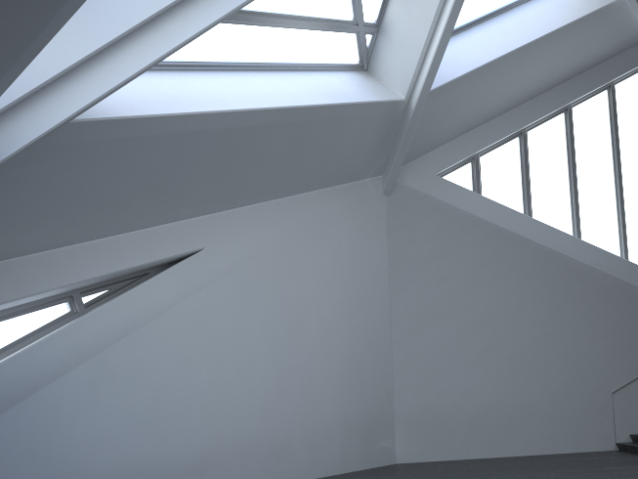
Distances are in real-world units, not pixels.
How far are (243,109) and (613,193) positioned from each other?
11801 mm

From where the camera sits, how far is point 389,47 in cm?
1631

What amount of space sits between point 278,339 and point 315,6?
5.46 metres

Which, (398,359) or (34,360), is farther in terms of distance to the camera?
(398,359)

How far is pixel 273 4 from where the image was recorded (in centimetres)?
1322

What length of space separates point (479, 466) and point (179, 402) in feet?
21.6

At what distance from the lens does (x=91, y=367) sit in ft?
35.3

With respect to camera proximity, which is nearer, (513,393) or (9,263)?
(9,263)

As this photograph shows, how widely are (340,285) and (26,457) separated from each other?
7624mm

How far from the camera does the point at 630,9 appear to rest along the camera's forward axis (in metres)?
19.5

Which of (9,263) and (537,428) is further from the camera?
(537,428)

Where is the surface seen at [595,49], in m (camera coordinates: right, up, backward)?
(6.40, 4.39, -19.90)

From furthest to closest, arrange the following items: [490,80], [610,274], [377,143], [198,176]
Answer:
[610,274] > [490,80] > [377,143] > [198,176]

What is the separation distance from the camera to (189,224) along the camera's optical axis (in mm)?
13059

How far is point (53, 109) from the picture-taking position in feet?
29.2

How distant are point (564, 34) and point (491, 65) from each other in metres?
2.08

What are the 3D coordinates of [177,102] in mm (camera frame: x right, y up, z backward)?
(-1831, 1776, -11413)

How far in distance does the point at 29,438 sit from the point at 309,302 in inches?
249

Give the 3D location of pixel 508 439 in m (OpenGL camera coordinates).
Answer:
(4.04, -4.26, -18.17)

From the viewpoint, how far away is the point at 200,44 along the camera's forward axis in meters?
12.5

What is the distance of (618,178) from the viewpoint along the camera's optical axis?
68.1 ft

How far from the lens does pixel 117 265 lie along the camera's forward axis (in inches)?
459

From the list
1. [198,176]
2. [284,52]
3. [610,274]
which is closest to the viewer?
[198,176]
